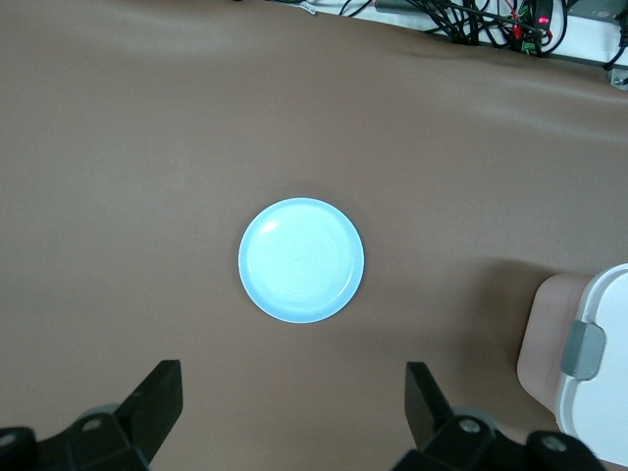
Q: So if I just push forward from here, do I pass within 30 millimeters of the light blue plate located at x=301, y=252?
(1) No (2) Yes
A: (2) Yes
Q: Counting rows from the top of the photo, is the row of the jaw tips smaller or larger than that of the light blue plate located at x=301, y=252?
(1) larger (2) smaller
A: (1) larger
